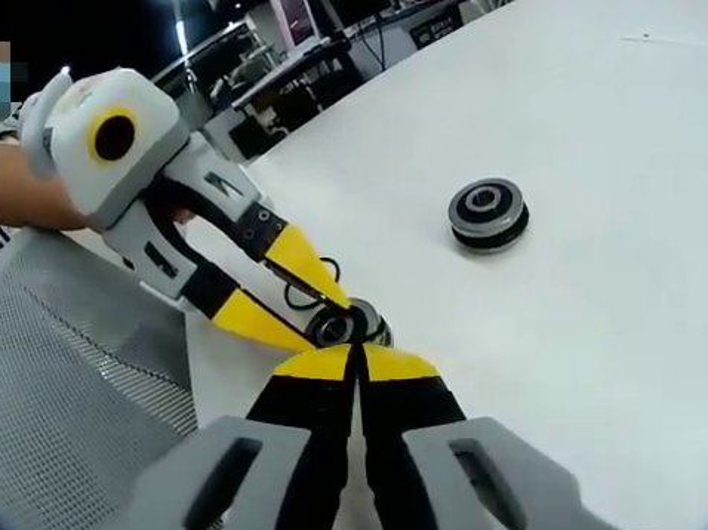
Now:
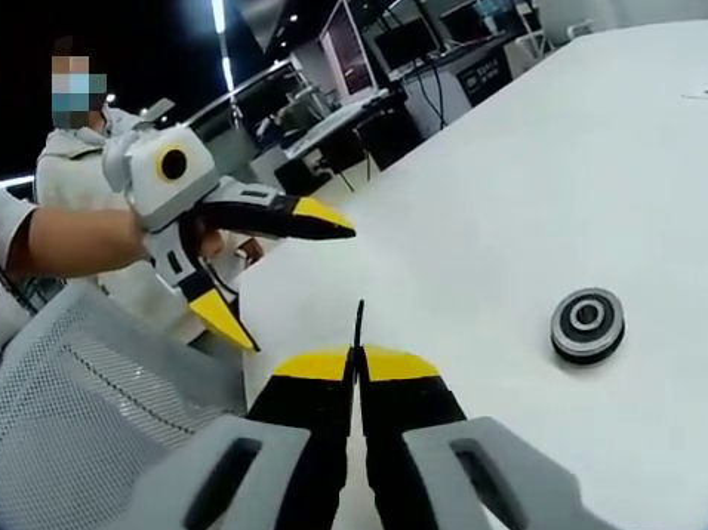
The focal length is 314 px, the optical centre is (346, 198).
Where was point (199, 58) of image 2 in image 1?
[153, 23]
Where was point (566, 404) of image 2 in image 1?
[470, 288]
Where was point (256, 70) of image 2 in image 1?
[210, 32]
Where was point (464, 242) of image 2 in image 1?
[384, 159]
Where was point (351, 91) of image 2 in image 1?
[296, 41]
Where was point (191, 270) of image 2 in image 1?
moved
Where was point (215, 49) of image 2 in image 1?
[169, 13]
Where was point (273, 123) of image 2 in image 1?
[226, 84]
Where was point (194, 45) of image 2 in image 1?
[149, 10]
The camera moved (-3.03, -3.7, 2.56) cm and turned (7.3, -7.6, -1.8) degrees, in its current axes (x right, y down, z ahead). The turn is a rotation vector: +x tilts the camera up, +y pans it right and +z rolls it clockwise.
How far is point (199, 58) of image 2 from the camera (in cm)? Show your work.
Match in image 1: (153, 23)
Lens distortion: too large to triangulate
Depth by eye ~ 368.2 cm
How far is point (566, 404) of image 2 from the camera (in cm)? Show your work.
Match in image 1: (470, 288)
Lens distortion: too large to triangulate
Depth by eye ~ 9.7 cm
